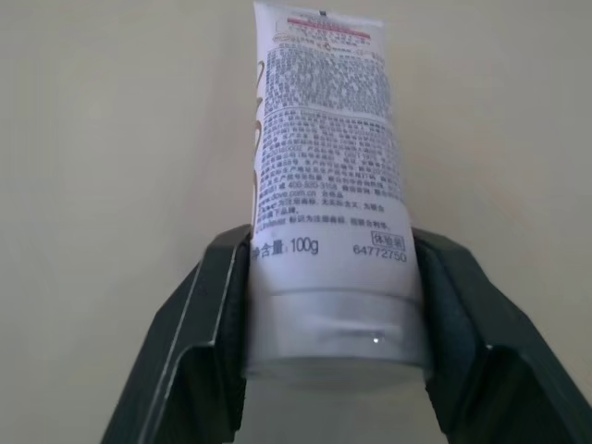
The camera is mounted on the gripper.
What's the z-distance of the white tube near (x=325, y=139) from the camera? (Unit: centimeters) No need to be exact. Reply in plain English.

The z-distance from the camera to the white tube near (x=325, y=139) is 9cm.

What's the z-distance of the spot at pixel (x=386, y=282) from the camera? (Unit: centimeters) No need to be exact. Reply in plain English.

The z-distance from the camera to the spot at pixel (x=386, y=282) is 7cm.

What's the z-distance of the spot at pixel (x=331, y=69) from the camera? (Unit: centimeters) No need to be exact. Reply in plain English.

The z-distance from the camera to the spot at pixel (x=331, y=69) is 11cm.

What's the z-distance of the spot at pixel (x=331, y=199) from the camera? (Unit: centimeters) No need to be exact. Reply in plain English.

The z-distance from the camera to the spot at pixel (x=331, y=199) is 8cm.

What's the z-distance of the spot at pixel (x=266, y=22) from the camera? (Unit: centimeters) No need to be exact. Reply in plain English.

The z-distance from the camera to the spot at pixel (x=266, y=22) is 11cm.

What's the z-distance of the spot at pixel (x=290, y=255) from the camera? (Unit: centimeters) No need to be exact. Reply in plain English.

The z-distance from the camera to the spot at pixel (x=290, y=255) is 7cm.

camera to the spot at pixel (x=401, y=254) distance pls
(Unit: centimeters) No need to be exact. Reply in plain English.

The spot at pixel (x=401, y=254) is at a depth of 7cm.

How far away does the spot at pixel (x=264, y=341) sit from the point where this was shot? (Unit: centimeters) No need to be exact. Reply in plain English.

In this image, the depth of the spot at pixel (x=264, y=341) is roughly 7cm.

